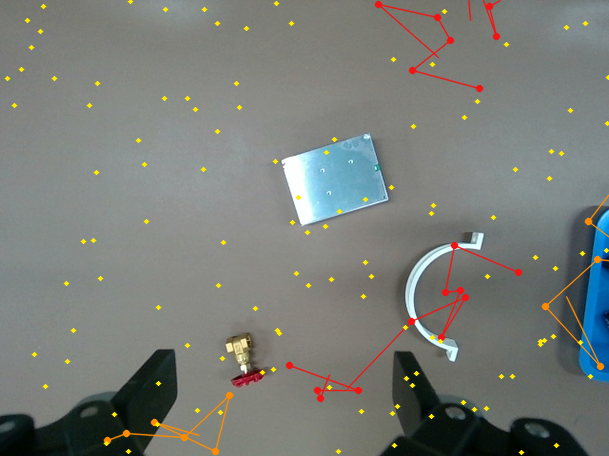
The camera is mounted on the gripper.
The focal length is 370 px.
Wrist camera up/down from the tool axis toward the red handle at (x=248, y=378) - Down.
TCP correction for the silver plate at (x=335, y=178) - 49 millimeters to the right, 107 millimeters up.
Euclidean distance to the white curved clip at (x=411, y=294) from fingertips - 420 millimeters.
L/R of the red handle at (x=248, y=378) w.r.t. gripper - Left.
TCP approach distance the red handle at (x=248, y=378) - 387 millimeters.
